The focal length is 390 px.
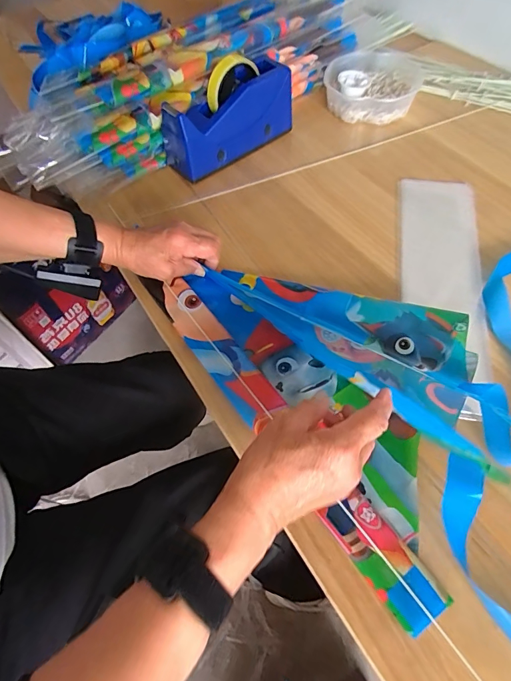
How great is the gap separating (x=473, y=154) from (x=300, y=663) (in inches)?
34.60

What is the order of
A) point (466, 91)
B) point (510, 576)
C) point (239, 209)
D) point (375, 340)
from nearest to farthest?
point (510, 576), point (375, 340), point (239, 209), point (466, 91)

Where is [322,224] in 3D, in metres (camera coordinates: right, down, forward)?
(0.092, -0.158, 0.527)

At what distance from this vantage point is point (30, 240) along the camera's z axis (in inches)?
14.93

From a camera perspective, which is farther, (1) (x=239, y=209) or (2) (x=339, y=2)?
(2) (x=339, y=2)

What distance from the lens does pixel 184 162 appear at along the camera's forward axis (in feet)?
1.846

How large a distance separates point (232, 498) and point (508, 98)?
77.1 centimetres

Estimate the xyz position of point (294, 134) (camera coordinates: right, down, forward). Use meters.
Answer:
(0.065, -0.346, 0.648)

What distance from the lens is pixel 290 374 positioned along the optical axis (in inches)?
16.20

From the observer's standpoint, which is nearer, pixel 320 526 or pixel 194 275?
pixel 320 526

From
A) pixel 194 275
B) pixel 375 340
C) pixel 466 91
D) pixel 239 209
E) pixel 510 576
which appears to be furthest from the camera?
pixel 466 91

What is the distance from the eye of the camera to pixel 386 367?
15.44 inches

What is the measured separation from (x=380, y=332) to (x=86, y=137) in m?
0.478

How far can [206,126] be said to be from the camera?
55.4cm

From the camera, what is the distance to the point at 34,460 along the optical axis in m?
0.383

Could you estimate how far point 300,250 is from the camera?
0.504 metres

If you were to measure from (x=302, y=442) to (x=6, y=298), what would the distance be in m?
0.820

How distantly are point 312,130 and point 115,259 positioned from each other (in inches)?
17.42

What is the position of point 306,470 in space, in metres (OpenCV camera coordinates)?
(0.034, 0.087, 0.258)

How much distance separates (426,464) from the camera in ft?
1.187

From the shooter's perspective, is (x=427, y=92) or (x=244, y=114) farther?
(x=427, y=92)

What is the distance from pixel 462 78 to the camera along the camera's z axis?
2.221 ft

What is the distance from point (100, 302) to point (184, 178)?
1.749 ft
